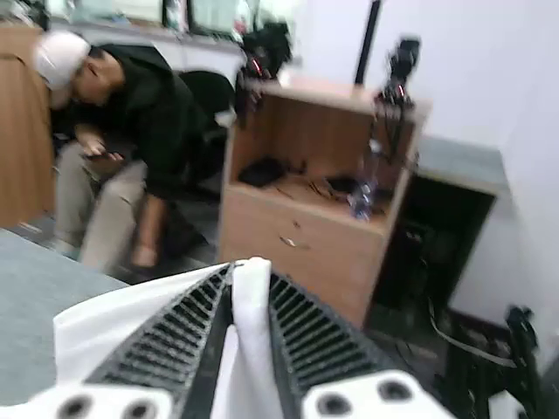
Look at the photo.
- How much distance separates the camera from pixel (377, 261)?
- approx. 3.4 feet
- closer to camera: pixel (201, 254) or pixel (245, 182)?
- pixel (245, 182)
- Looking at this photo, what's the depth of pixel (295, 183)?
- approx. 4.0 feet
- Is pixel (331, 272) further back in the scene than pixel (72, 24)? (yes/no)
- no
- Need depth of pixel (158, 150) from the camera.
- approx. 4.3 feet
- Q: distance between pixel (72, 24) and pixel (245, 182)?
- approx. 4.5 feet
